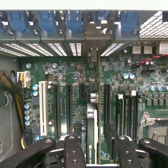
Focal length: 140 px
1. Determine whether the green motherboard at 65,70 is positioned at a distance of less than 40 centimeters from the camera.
yep
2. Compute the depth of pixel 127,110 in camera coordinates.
22.7 centimeters
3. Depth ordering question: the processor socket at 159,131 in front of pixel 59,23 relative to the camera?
nope
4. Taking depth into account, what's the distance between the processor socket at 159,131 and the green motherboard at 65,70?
19.0 centimeters
